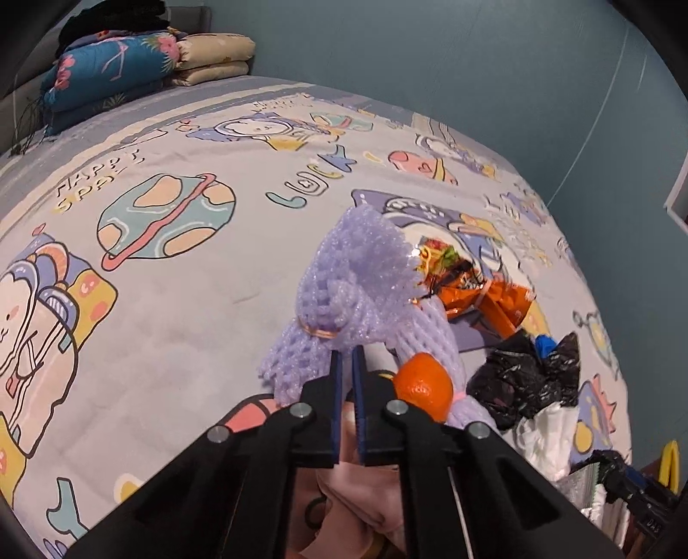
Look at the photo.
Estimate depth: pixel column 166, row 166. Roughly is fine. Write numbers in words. Twelve inches
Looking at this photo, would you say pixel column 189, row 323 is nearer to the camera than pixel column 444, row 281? Yes
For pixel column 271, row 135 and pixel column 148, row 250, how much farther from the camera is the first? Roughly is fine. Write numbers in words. Nine inches
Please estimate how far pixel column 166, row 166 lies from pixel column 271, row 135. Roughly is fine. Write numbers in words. Nine inches
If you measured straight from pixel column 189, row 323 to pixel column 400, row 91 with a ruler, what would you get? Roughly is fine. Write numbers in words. Sixty-one inches
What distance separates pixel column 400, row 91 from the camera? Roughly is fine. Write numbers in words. Forty-four inches
